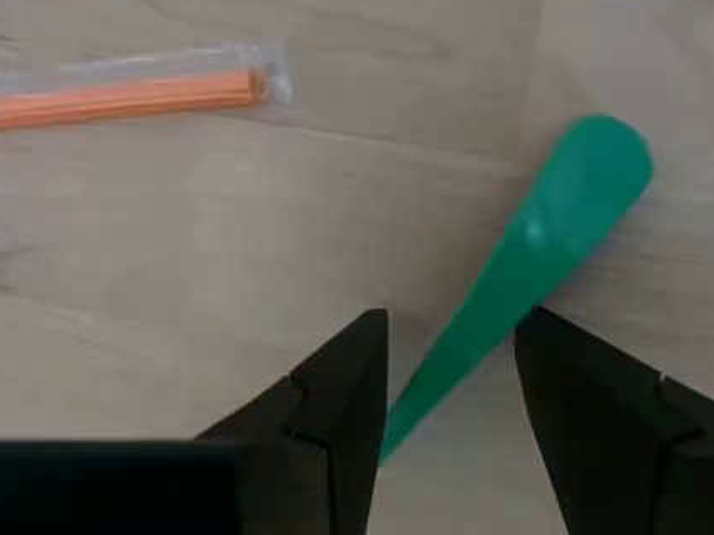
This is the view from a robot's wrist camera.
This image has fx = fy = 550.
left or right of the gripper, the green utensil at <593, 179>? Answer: right
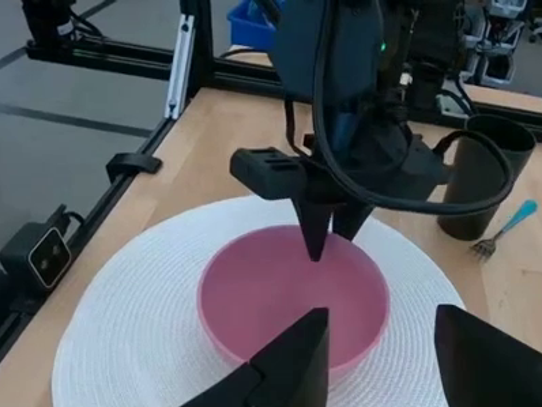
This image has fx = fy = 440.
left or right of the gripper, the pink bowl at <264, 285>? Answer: left
